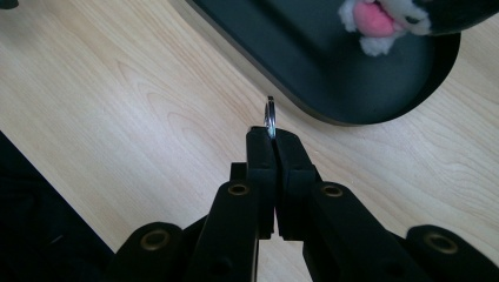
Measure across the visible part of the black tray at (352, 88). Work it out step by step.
Real size ≈ 20.6 cm
Edges: (214, 26), (434, 90)
Apparent size = √((434 − 214)² + (90 − 26)²) = 229 px
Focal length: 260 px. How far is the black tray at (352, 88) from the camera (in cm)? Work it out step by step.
Depth = focal length × real size / apparent size = 260 × 20.6 / 229 = 23.4 cm
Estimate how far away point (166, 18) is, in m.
0.26
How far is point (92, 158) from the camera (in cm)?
25.8
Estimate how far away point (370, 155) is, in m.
0.24
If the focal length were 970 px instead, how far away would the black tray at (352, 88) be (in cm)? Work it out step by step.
Depth = focal length × real size / apparent size = 970 × 20.6 / 229 = 87.3 cm
